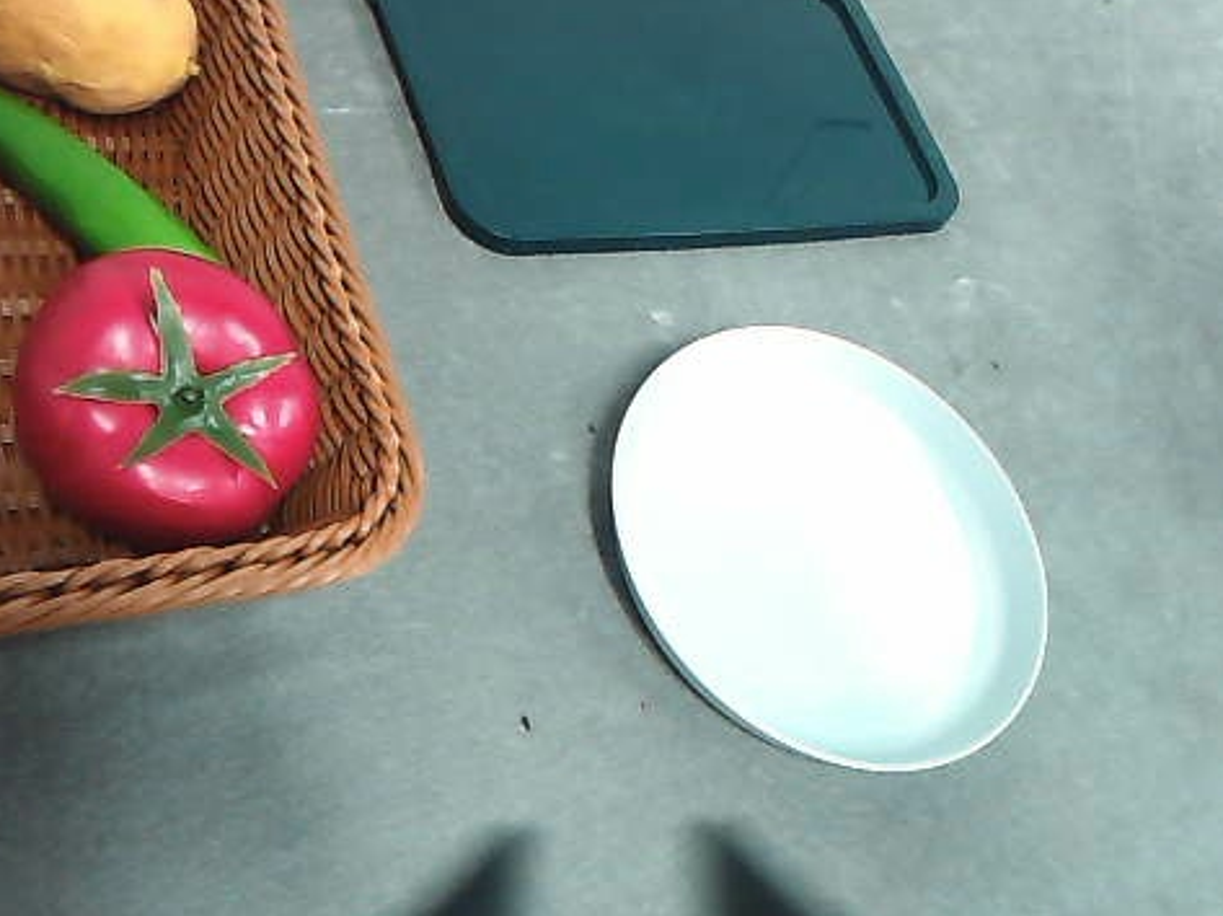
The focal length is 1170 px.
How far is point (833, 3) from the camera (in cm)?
62.0
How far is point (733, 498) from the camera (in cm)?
45.0
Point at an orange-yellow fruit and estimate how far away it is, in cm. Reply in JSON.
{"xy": [50, 14], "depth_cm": 36.1}
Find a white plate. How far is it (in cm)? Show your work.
Location: (831, 542)
Edge pixels: (650, 373), (1004, 728)
Size in the image = sqrt((1004 - 650)^2 + (728 - 373)^2) = 501 px
True size ≈ 18.8 cm
Depth = focal length * true size / size in the image = 1170 * 18.8 / 501 = 43.9 cm
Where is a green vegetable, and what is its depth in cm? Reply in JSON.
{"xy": [16, 146], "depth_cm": 35.9}
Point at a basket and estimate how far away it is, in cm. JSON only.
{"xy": [327, 262], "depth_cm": 35.3}
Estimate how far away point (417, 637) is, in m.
0.380
